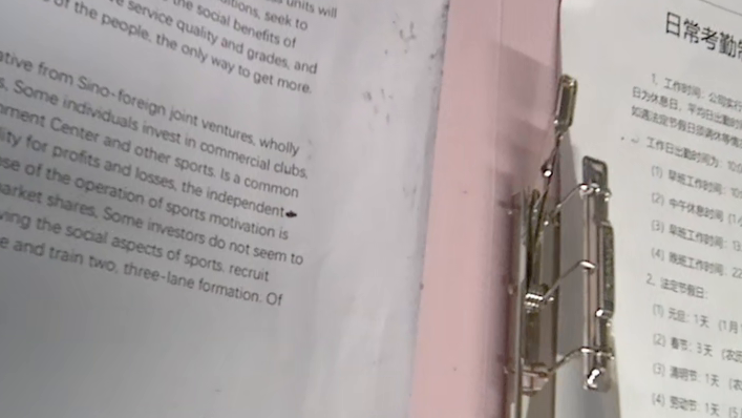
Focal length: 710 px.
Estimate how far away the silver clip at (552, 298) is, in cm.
20.9
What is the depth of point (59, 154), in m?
0.165
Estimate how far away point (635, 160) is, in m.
0.254
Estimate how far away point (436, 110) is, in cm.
21.5
